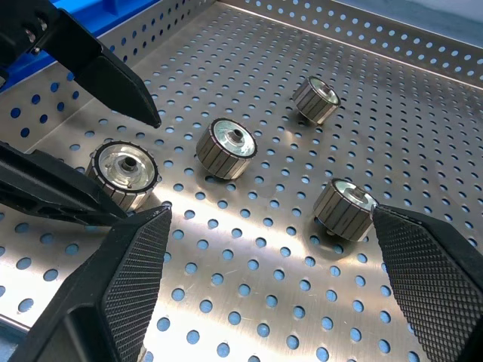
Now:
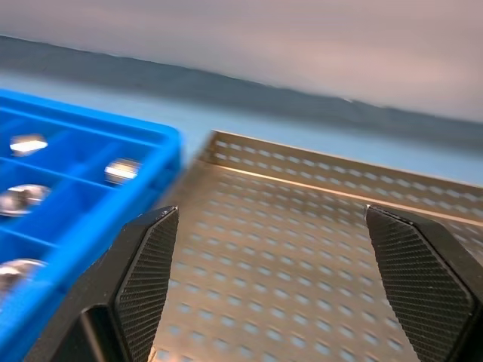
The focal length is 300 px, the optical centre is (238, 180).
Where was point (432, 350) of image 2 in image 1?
on the gripper
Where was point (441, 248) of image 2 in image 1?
on the gripper
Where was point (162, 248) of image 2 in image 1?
on the gripper
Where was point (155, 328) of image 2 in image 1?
on the gripper
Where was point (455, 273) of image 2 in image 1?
on the gripper
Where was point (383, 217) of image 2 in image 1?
on the gripper
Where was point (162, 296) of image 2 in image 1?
on the gripper
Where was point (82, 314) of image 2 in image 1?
on the gripper
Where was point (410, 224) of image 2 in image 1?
on the gripper
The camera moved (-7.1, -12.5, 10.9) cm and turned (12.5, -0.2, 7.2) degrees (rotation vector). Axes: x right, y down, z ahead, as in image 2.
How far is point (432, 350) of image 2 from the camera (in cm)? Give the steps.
Same point in image 1: it moves with the camera, so can't triangulate
Depth ~ 6.9 cm
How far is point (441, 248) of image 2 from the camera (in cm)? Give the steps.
Same point in image 1: it moves with the camera, so can't triangulate
Depth ~ 6.9 cm
